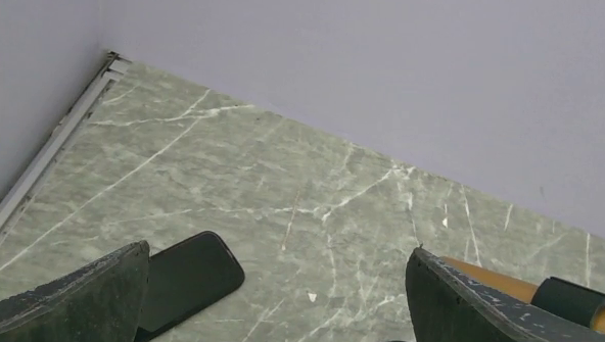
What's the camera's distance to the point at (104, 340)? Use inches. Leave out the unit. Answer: 4.4
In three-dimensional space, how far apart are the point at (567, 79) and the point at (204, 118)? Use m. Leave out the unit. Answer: 0.468
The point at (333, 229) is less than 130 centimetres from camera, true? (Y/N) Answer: Y
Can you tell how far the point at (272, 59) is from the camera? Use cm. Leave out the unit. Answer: 61.2
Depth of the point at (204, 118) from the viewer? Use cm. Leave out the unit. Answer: 61.4
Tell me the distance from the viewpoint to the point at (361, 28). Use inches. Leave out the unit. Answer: 22.0
